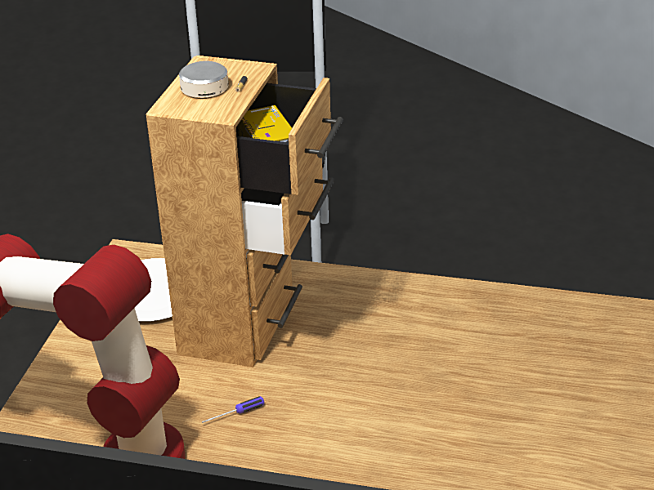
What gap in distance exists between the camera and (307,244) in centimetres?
387.4

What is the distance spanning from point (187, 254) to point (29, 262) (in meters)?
0.322

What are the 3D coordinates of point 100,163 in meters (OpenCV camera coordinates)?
(-0.823, -0.296, 4.328)

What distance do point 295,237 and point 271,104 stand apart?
0.257 metres

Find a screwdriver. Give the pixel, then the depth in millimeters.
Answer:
(244, 407), 2185 millimeters

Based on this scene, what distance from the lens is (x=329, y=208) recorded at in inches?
159.24

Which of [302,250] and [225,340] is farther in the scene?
[302,250]

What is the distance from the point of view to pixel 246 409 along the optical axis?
2.188 meters

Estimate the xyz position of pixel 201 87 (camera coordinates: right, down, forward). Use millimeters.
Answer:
(-217, -272, 2058)

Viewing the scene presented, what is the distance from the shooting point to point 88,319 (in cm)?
186.2

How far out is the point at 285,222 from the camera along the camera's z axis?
6.871 feet

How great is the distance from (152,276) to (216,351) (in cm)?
32.2

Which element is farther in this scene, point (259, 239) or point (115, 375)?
point (259, 239)

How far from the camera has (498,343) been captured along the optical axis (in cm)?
234.0

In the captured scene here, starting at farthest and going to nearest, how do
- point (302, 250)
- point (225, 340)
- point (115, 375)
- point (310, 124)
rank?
1. point (302, 250)
2. point (225, 340)
3. point (310, 124)
4. point (115, 375)

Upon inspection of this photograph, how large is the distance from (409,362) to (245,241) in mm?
416

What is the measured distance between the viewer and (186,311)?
2265 millimetres

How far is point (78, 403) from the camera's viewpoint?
7.311 feet
